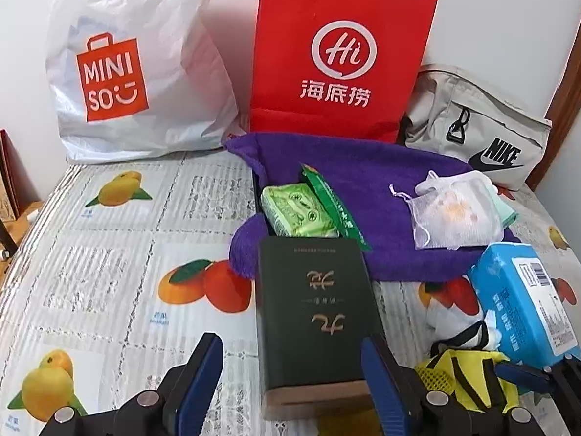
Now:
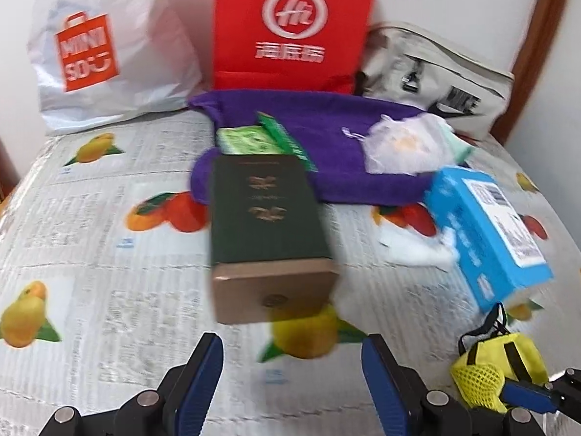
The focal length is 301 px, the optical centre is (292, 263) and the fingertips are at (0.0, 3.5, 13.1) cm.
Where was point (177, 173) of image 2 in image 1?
[212, 235]
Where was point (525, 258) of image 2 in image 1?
[561, 345]
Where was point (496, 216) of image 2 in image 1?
[539, 300]
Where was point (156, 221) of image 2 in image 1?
[192, 294]
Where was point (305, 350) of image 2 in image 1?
out of view
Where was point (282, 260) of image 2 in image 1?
[342, 382]
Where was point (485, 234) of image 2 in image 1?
[528, 321]
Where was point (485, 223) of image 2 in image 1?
[529, 309]
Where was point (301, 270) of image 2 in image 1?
[359, 393]
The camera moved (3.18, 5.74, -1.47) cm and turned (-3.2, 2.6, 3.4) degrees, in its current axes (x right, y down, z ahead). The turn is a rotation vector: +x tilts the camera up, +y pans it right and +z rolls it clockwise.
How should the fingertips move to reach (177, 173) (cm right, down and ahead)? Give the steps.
In image 1: (212, 235)
Lens distortion: too large to triangulate
Estimated depth ≈ 29.9 cm
Right of the camera ≈ -12.5 cm
Down from the camera ≈ -9.6 cm
From the fingertips = (right, down, depth) - fingertips = (-12.5, -9.6, 29.9) - (0.0, 3.5, 13.1) = (-12.5, -13.1, 16.8) cm
Between the fingers? no
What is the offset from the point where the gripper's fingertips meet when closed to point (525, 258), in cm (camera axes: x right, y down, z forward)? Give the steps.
In image 1: (561, 345)
Lens distortion: too large to triangulate
Estimated depth ≈ 22.6 cm
Right of the camera ≈ 22.5 cm
Down from the camera ≈ -0.5 cm
From the fingertips = (right, down, depth) - fingertips = (22.5, -0.5, 22.6) - (0.0, 3.5, 13.1) = (22.5, -4.0, 9.5) cm
Between the fingers? no
